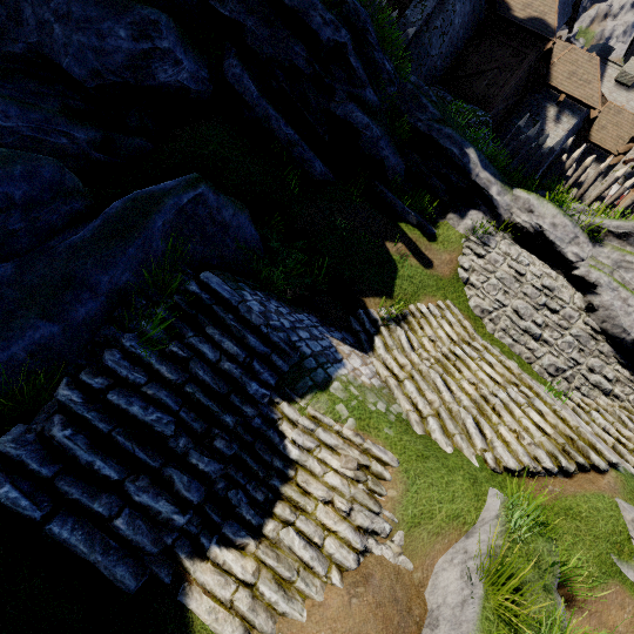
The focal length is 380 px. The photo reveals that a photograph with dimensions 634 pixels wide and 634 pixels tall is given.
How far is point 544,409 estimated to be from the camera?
772 centimetres

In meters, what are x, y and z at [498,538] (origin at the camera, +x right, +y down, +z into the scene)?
(2.51, 3.04, 5.18)

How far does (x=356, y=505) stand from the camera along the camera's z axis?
219 inches

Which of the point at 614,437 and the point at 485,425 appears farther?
the point at 614,437

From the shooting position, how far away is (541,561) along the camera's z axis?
5.03 metres

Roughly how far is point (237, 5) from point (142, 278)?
275 inches

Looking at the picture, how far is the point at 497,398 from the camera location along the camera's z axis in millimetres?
8030

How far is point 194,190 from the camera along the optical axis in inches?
262

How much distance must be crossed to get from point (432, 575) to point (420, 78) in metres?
18.5

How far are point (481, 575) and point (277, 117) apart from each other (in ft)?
33.0

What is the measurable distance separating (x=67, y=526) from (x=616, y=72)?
42348 mm

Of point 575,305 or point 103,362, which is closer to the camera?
point 103,362

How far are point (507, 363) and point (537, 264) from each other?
401 centimetres

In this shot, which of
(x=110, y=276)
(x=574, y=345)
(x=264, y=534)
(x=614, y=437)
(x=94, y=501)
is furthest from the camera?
(x=574, y=345)

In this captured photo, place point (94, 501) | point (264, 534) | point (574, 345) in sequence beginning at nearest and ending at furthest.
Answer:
point (94, 501)
point (264, 534)
point (574, 345)

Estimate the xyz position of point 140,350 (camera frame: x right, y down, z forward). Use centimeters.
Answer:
(-241, 45, 533)

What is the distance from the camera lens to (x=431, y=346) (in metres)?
9.55

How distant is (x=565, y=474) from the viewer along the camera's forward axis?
6612 mm

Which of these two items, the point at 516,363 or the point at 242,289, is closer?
the point at 242,289

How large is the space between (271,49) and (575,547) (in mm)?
11496

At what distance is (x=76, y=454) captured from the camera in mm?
4631

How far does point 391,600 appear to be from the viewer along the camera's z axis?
15.9 ft

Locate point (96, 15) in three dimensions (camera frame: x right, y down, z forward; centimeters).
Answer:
(-413, -568, 706)
